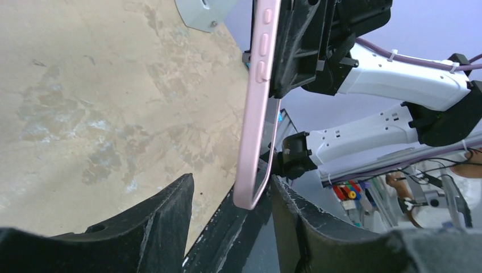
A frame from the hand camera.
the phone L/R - right
